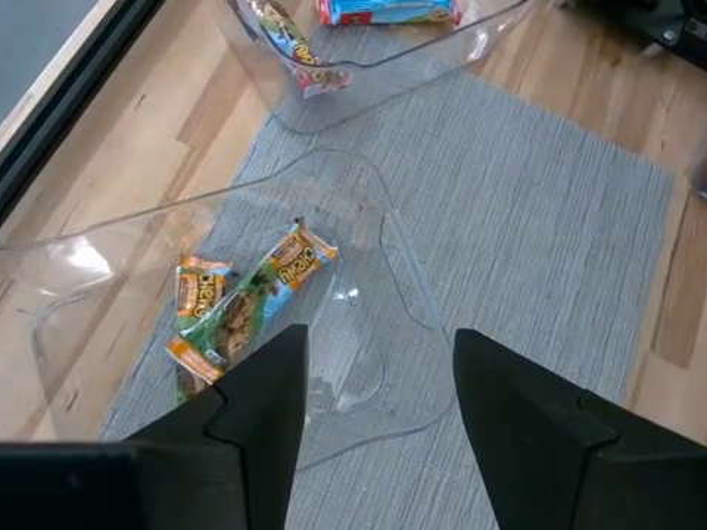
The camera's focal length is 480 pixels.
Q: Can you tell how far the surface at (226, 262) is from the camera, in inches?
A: The camera is 14.4 in from the surface at (226, 262).
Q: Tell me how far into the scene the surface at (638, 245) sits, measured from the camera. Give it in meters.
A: Maybe 0.434 m.
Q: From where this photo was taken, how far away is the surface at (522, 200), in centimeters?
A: Its depth is about 42.1 cm.
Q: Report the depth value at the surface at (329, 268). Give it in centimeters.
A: 38.1 cm, roughly.
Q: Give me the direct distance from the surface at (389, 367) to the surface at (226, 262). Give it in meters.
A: 0.152 m or so.
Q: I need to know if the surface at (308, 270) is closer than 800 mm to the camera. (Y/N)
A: Y
